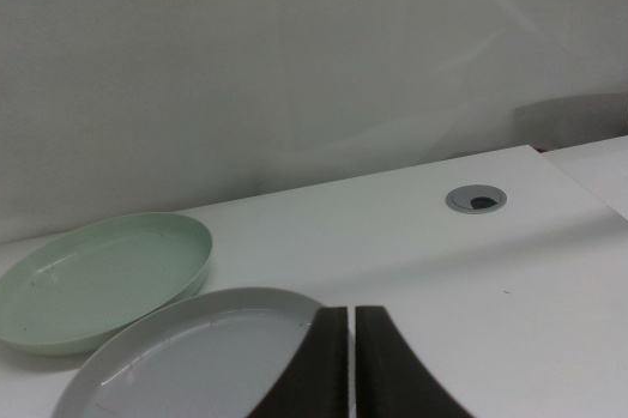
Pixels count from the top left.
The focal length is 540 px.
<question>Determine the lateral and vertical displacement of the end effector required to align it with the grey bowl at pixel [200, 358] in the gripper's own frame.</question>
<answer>3.9 inches to the left, 6.2 inches down.</answer>
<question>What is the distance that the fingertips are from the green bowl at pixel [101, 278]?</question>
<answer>Around 17.1 inches.</answer>
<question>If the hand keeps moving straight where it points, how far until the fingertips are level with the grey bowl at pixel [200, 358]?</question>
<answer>Around 8.3 inches.</answer>
